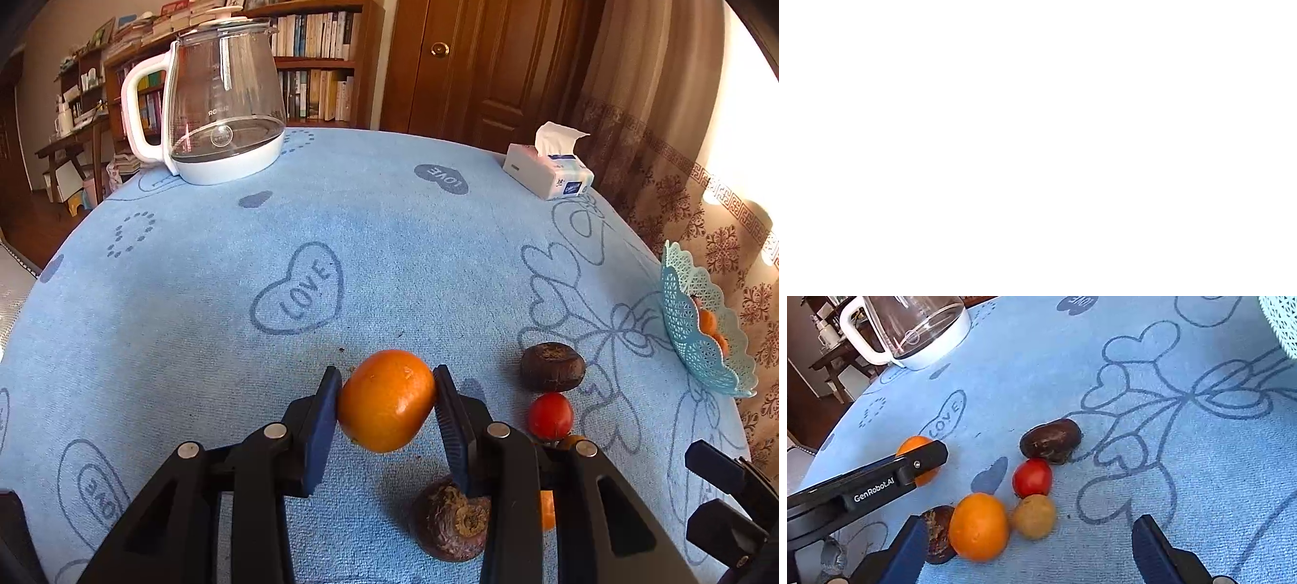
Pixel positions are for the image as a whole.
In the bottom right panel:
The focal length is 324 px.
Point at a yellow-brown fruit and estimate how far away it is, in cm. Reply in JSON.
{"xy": [1033, 516], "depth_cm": 18.0}
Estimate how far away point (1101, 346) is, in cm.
30.1
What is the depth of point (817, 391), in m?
4.198
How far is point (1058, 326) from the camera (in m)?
0.377
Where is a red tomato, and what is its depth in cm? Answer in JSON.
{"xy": [1031, 478], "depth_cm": 20.3}
